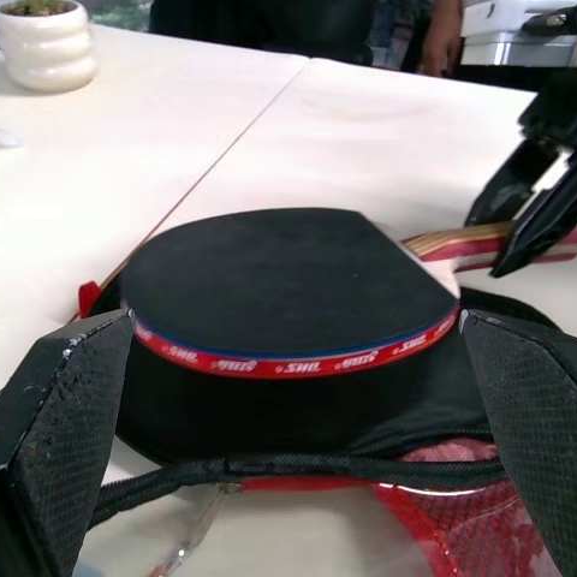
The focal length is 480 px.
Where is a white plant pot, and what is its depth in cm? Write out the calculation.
Position in the image: (47, 51)
Endpoints: (2, 52), (91, 45)
Span in pixels = sqrt((91 - 2)^2 + (52 - 45)^2) = 89 px
Real span: about 8.9 cm
Distance from the camera = focal length * real span / span in pixels = 480 * 8.9 / 89 = 48.0 cm
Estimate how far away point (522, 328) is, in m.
0.083
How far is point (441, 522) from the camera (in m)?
0.182
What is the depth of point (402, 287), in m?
0.207
